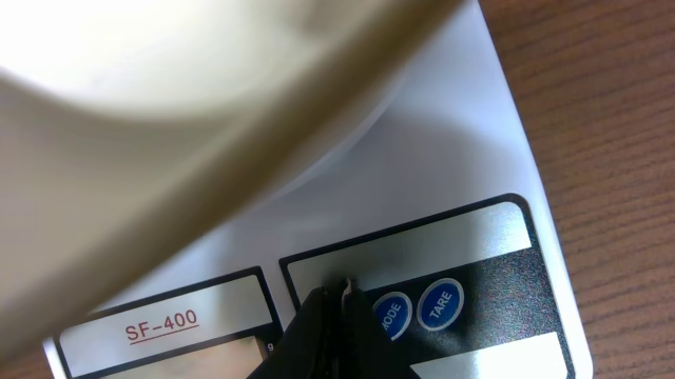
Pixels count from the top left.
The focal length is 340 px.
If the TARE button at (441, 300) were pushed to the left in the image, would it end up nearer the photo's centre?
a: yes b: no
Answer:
a
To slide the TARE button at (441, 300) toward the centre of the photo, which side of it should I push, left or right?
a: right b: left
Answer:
a
